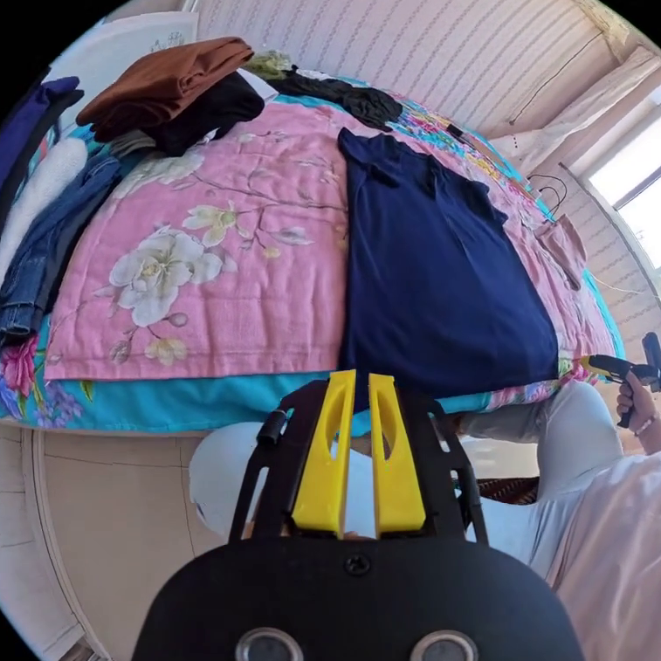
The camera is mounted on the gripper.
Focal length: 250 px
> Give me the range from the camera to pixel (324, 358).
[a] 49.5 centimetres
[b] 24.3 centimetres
[b]
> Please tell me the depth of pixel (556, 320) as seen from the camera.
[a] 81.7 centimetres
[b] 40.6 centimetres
[b]
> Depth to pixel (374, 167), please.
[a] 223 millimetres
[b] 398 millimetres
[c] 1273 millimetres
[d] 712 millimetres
[b]
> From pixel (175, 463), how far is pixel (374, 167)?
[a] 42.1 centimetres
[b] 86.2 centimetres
[b]
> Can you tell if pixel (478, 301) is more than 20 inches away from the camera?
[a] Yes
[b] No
[b]
